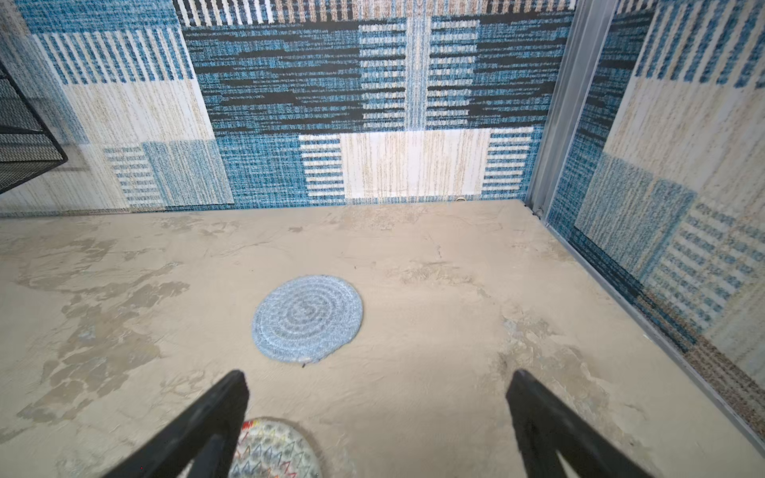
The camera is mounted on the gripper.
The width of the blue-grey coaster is 10.6 cm.
